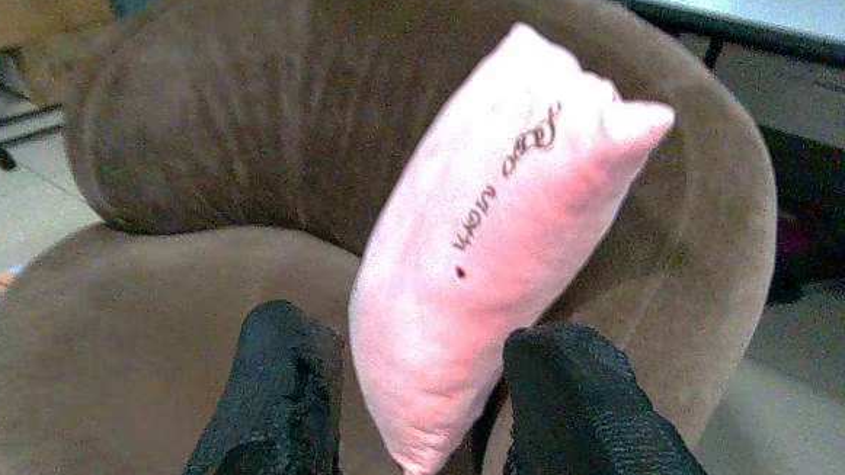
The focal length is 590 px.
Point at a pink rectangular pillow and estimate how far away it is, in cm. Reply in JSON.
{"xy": [496, 246], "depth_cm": 44.1}
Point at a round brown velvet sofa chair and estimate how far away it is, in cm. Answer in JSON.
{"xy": [205, 304], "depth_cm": 71.6}
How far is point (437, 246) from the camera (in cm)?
48.6
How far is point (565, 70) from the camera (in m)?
0.46
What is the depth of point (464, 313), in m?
0.48
